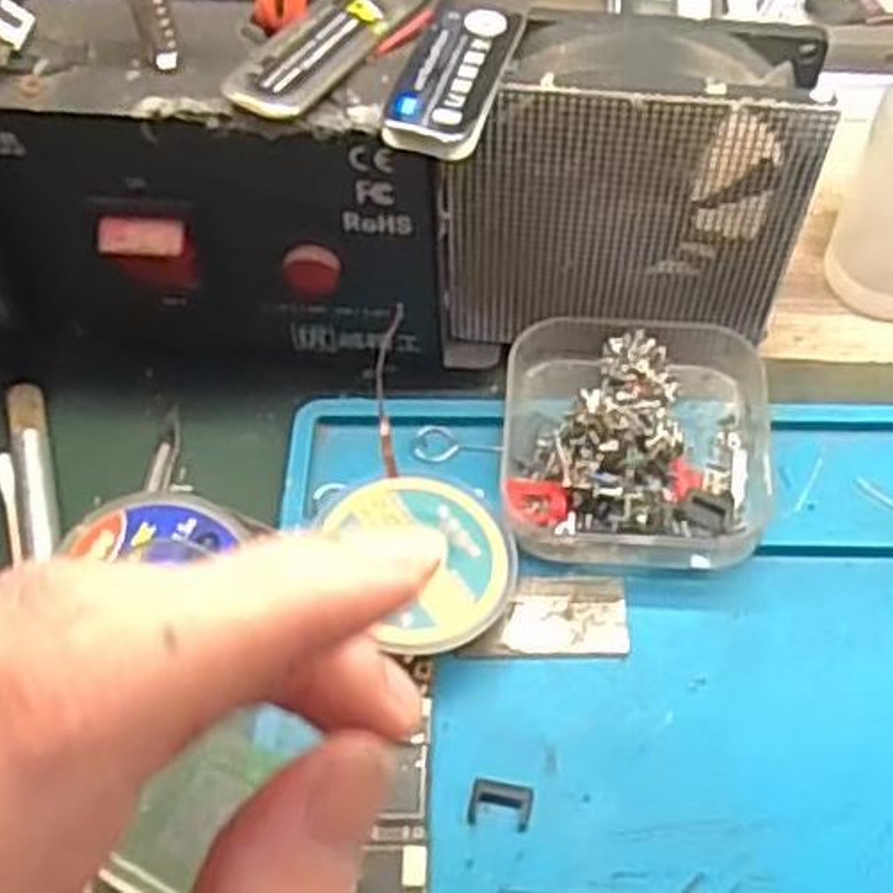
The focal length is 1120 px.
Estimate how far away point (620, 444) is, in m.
0.26
